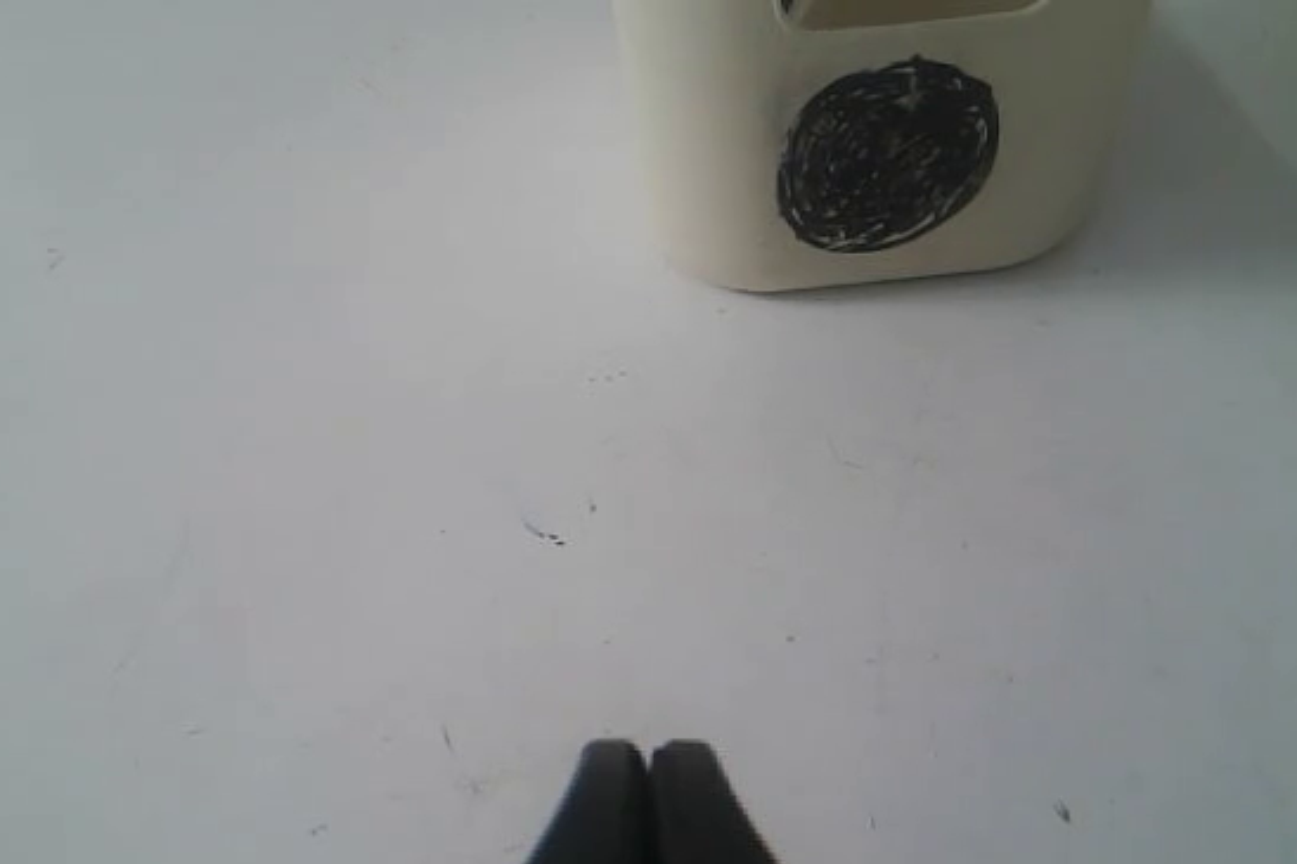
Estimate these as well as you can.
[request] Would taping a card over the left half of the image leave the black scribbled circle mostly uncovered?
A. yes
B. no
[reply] A
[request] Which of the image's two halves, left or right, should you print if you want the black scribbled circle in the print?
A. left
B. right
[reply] B
